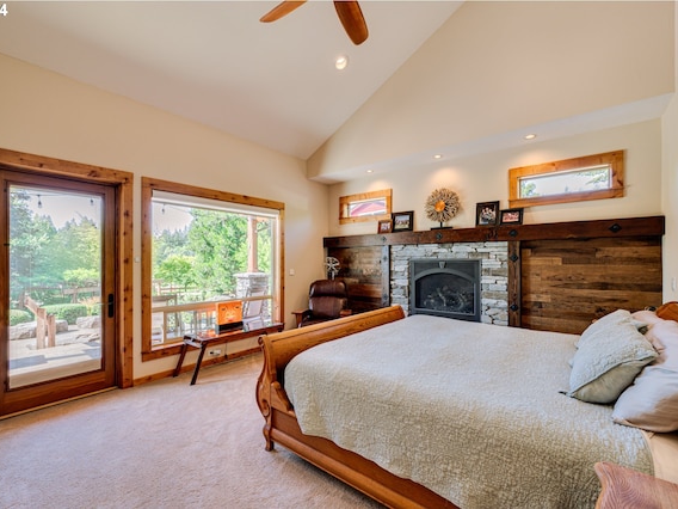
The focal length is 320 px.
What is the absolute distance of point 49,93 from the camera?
2959 millimetres

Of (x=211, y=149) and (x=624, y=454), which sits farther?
(x=211, y=149)

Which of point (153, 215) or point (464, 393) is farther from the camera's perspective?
point (153, 215)

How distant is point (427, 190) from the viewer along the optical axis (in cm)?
484

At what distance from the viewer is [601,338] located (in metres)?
1.74

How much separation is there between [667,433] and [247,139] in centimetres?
489

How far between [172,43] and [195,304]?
2915 millimetres

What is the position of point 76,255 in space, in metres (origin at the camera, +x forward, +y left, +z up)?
(3.25, 2.69, -0.01)

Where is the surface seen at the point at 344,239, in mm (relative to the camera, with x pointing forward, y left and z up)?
(5685, -93, 264)

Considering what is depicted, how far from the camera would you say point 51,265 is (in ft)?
10.1

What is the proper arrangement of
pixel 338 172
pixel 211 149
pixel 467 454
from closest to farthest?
pixel 467 454 → pixel 211 149 → pixel 338 172

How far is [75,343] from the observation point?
3.23 metres

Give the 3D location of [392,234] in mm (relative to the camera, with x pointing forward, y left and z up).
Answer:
(5057, -837, 310)

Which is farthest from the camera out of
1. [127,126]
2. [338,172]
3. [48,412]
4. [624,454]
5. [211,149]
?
[338,172]

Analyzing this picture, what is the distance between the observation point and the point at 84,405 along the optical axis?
3.02m

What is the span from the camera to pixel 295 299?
5.45m

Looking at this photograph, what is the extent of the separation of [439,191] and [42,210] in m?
4.66

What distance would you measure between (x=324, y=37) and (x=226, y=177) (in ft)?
6.93

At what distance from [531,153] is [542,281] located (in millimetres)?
1589

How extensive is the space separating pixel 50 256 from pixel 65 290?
1.19 ft

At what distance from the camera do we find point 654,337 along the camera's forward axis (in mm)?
1669

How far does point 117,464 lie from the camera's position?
7.02 ft
